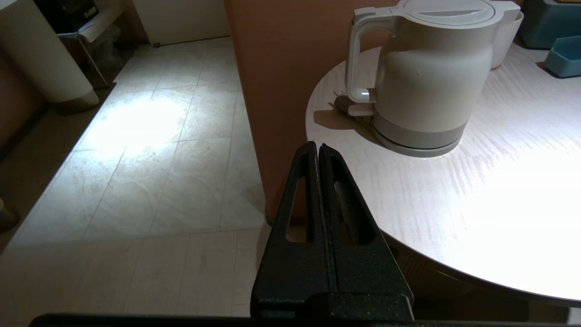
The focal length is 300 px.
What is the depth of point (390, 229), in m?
0.359
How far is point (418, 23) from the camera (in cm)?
32.5
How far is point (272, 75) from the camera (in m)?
0.761
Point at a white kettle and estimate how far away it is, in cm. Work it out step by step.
Location: (431, 77)
Edge pixels: (348, 54), (484, 84)
Size in pixels = √((484 − 348)² + (84 − 54)²) = 139 px
True size ≈ 17.2 cm
Depth = focal length × true size ÷ size in pixels = 300 × 17.2 ÷ 139 = 37.1 cm
